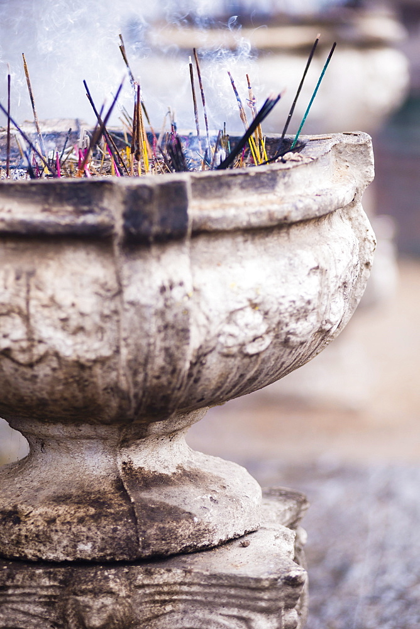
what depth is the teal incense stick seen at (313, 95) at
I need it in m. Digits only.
1.72

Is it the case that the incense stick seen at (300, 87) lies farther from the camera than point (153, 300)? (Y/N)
Y.

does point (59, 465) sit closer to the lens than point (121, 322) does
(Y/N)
N.

